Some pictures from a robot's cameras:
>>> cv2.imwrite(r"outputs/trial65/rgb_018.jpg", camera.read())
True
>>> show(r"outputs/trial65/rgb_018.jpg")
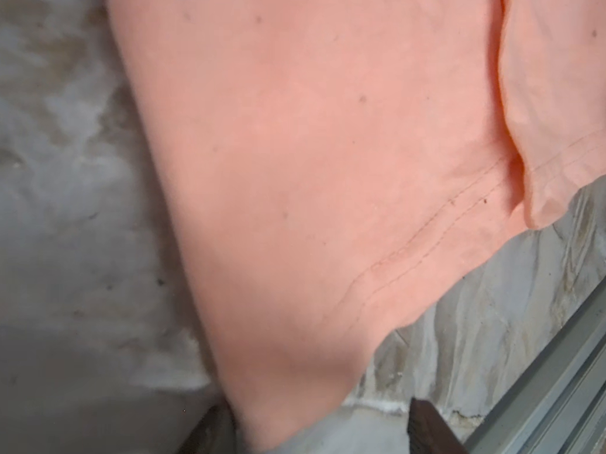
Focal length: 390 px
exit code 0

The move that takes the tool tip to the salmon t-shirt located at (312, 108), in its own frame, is 0.0 cm to the left, 6.4 cm up and 3.4 cm forward.
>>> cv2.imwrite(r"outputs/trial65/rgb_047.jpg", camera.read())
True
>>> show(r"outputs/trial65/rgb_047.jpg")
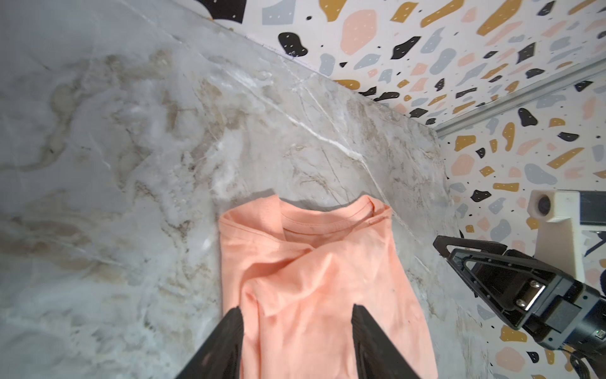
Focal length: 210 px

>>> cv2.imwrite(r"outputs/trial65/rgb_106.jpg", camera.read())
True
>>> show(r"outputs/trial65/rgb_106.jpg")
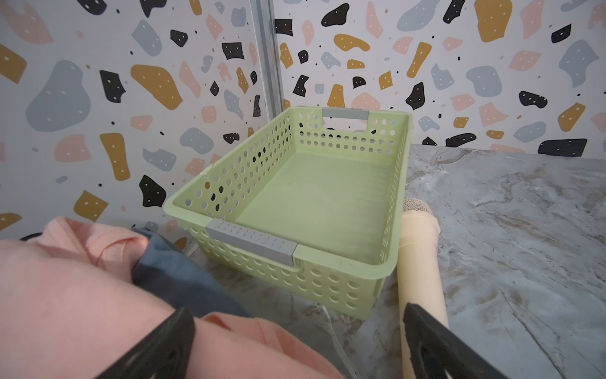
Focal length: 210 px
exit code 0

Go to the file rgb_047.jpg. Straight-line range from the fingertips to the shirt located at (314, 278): 8.1 cm.
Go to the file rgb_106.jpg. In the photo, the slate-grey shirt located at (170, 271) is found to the left of the gripper.
